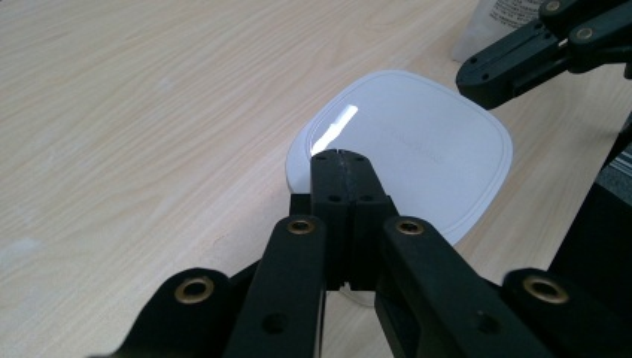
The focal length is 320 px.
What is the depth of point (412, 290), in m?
0.062
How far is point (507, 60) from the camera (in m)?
0.148
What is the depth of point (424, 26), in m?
0.367
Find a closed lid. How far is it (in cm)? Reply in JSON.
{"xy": [416, 149], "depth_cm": 11.6}
